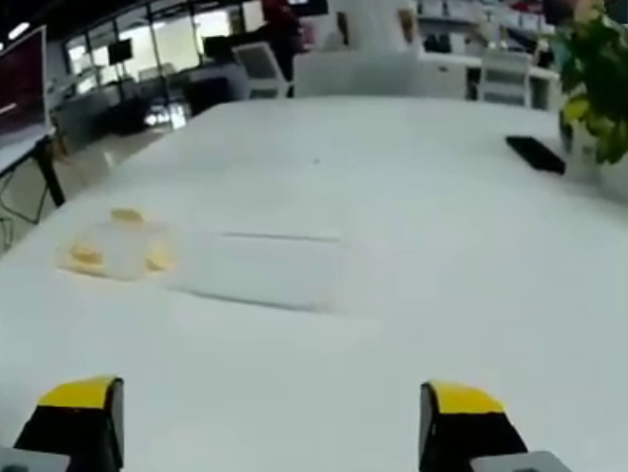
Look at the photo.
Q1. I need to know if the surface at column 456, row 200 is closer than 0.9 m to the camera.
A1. Yep.

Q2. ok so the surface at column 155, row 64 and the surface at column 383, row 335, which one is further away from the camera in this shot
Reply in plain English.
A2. Comparing how far the surface at column 155, row 64 and the surface at column 383, row 335 are from the camera, the farther is the surface at column 155, row 64.

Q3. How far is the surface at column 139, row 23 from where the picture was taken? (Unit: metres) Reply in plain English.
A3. The surface at column 139, row 23 appears at a camera distance of 4.24 m.

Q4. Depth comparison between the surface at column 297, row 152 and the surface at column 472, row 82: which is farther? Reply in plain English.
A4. Given the surface at column 297, row 152 and the surface at column 472, row 82, the farther one from the lens is the surface at column 472, row 82.

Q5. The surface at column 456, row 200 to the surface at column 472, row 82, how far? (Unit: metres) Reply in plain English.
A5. Going straight from the surface at column 456, row 200 to the surface at column 472, row 82 covers 3.03 m.

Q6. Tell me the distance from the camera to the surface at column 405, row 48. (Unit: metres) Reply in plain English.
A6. Measured from the camera, the surface at column 405, row 48 is 2.30 m away.

